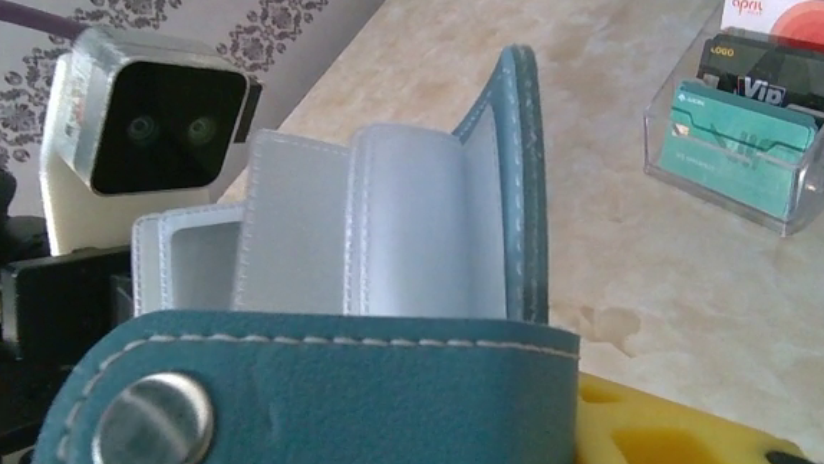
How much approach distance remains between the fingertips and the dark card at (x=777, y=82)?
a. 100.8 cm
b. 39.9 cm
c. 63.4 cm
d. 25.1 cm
d
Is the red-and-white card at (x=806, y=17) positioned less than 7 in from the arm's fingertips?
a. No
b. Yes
a
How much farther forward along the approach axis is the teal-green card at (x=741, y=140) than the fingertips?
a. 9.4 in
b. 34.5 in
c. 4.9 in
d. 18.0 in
a
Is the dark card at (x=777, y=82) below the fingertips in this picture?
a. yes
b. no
b
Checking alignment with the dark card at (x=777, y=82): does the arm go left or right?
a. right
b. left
a
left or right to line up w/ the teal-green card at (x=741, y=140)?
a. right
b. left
a
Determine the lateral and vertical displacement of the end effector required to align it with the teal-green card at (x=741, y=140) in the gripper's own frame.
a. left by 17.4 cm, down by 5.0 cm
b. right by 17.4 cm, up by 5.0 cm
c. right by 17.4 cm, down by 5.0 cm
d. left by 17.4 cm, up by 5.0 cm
c
